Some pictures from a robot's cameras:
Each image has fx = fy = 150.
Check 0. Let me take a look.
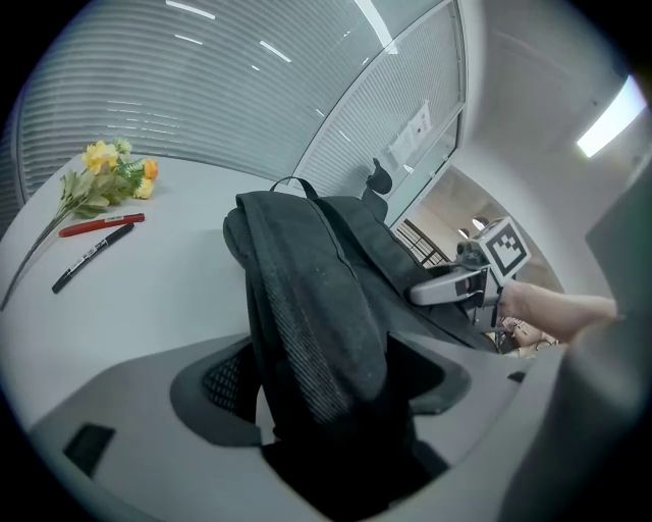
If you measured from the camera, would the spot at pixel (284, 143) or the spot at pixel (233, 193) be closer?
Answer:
spot at pixel (233, 193)
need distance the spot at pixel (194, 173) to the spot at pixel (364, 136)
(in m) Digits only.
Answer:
0.783
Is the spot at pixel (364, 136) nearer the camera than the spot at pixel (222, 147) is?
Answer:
No.
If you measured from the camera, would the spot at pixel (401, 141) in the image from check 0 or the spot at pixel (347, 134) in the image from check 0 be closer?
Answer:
spot at pixel (347, 134) in the image from check 0
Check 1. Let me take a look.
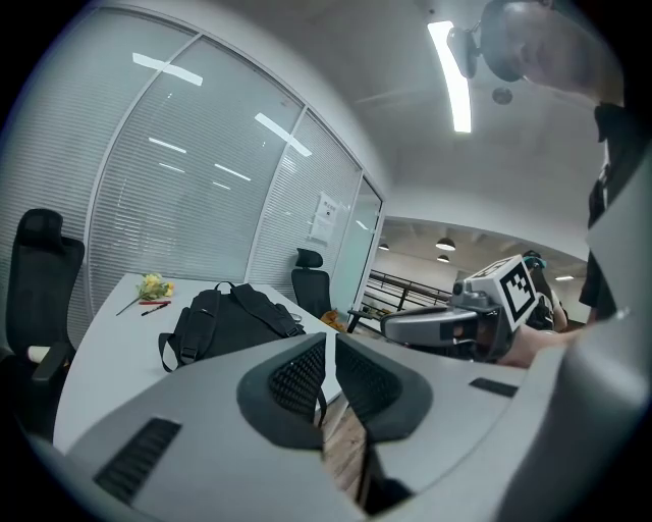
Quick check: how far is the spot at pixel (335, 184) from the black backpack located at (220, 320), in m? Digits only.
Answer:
1.564
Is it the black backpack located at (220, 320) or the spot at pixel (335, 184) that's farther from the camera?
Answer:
spot at pixel (335, 184)
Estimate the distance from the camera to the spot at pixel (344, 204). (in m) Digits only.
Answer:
1.705
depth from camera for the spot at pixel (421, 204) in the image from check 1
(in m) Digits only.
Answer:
2.231
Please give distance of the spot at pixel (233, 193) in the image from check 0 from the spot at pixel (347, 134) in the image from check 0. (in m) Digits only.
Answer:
0.601
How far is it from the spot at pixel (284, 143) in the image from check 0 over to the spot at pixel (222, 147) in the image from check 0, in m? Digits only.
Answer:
0.230
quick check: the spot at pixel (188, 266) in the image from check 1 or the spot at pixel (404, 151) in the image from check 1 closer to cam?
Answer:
spot at pixel (188, 266) in the image from check 1
